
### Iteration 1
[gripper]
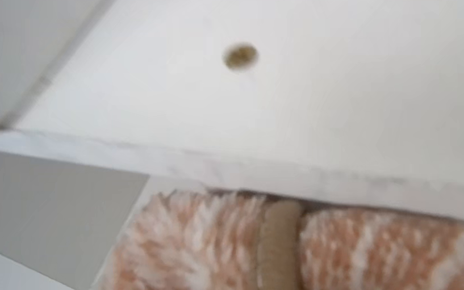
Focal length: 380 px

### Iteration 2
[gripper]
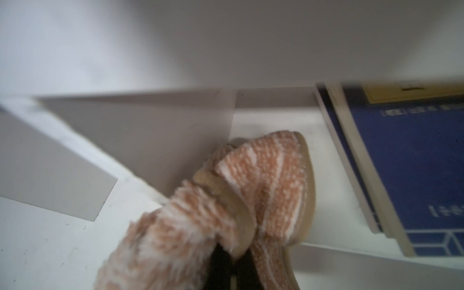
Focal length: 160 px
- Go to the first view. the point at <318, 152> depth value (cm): 7
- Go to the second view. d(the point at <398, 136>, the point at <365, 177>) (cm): 3

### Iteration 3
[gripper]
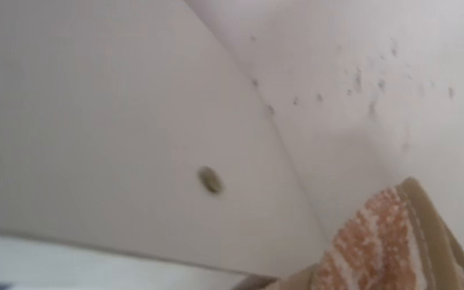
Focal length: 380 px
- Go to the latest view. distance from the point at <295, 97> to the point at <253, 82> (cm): 3
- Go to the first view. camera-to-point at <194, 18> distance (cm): 11
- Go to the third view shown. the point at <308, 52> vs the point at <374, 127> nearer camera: point at <374, 127>
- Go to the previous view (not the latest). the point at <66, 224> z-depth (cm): 27
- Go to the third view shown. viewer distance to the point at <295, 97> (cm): 25
